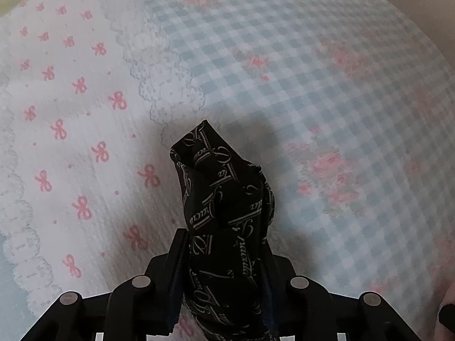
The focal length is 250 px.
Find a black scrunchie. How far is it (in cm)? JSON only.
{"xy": [228, 245], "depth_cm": 8.2}
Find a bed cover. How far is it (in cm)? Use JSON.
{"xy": [340, 90], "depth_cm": 15.4}
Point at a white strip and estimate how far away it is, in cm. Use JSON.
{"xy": [70, 138], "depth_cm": 12.5}
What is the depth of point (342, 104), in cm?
15.1
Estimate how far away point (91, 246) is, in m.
0.113
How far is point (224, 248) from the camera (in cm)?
8.2
